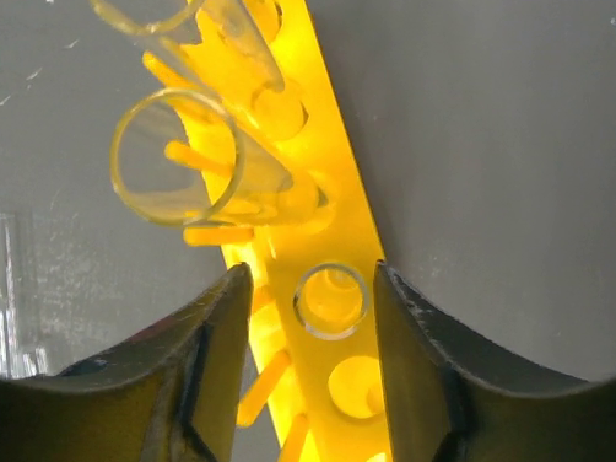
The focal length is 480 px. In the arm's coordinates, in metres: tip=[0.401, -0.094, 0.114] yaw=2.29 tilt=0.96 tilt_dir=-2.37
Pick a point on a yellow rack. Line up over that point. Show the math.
Yellow rack: at (344, 208)
Going straight down, the gripper lands at: (314, 276)
Error right in the picture ≈ 0.010 m
Error up in the picture ≈ 0.022 m
Picture right, in the arm's axes = (cos(yaw), sin(yaw)) = (cos(2.29), sin(2.29)) = (-0.659, 0.752)
Picture up, in the arm's axes = (-sin(yaw), cos(yaw)) = (-0.752, -0.659)
Move = error right * picture right + error up * picture up = 0.010 * (-0.659, 0.752) + 0.022 * (-0.752, -0.659) = (-0.023, -0.007) m
Target = tip + move = (0.401, -0.094) + (-0.023, -0.007) = (0.378, -0.101) m
Distance to move = sqrt((-0.023)^2 + (-0.007)^2) = 0.024 m
Lined up before moving (within 0.02 m)? 0.024 >= 0.02, so no
